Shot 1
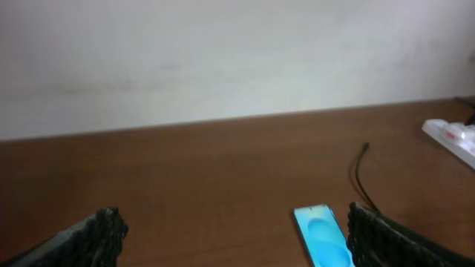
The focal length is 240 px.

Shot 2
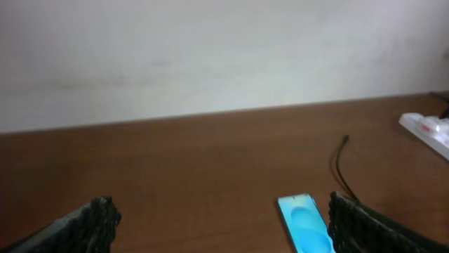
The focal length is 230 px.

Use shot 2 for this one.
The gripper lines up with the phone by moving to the right.
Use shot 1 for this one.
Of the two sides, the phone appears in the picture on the right.
